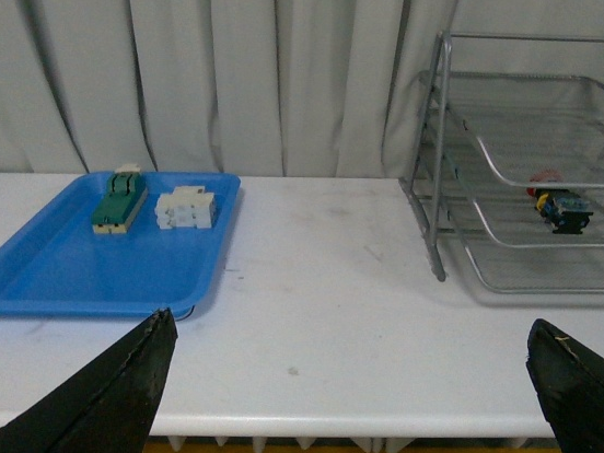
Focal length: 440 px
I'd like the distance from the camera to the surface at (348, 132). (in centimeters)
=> About 71.3 cm.
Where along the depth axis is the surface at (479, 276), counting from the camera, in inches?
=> Roughly 19.3 in.
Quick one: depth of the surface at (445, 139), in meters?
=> Somewhere near 0.563 m.
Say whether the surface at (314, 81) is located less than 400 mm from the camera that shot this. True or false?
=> False
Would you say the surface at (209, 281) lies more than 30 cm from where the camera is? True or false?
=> True
